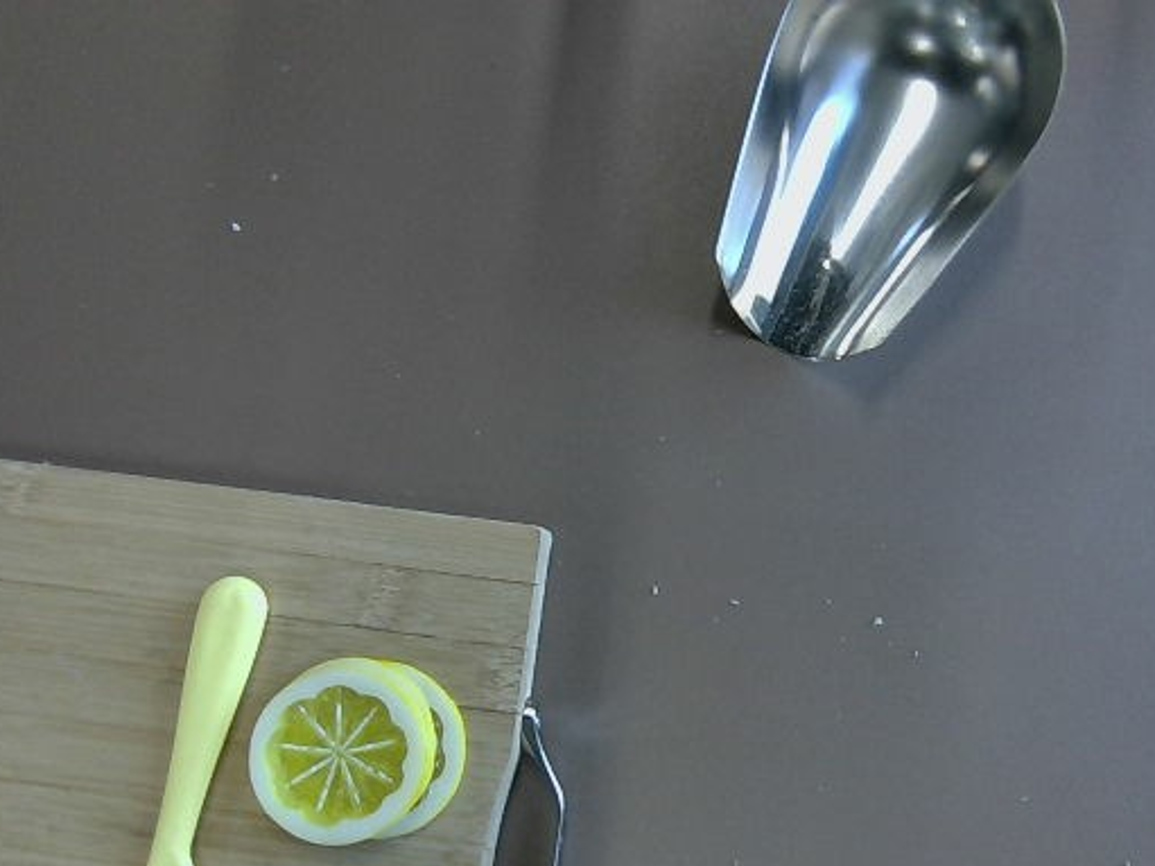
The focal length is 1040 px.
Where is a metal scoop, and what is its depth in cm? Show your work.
Location: (889, 168)
Edge pixels: (746, 123), (994, 200)
Apparent size = √((994 − 746)² + (200 − 123)²) = 260 px
Actual size ≈ 8.9 cm
Distance = focal length × actual size ÷ apparent size = 1040 × 8.9 ÷ 260 = 35.6 cm
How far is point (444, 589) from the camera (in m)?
0.360
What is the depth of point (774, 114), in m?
0.357
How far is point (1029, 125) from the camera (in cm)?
35.4
